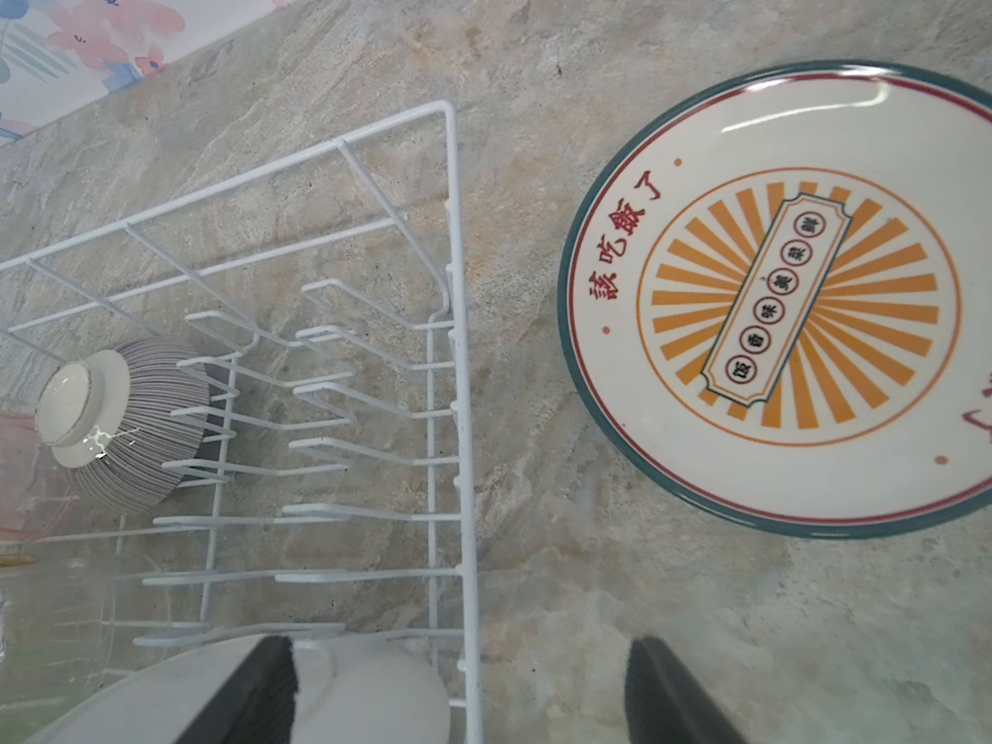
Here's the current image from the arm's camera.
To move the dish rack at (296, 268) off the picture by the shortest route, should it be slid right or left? Left
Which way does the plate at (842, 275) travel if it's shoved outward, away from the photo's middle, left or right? Right
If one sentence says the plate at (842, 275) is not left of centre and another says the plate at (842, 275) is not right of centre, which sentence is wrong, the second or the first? The second
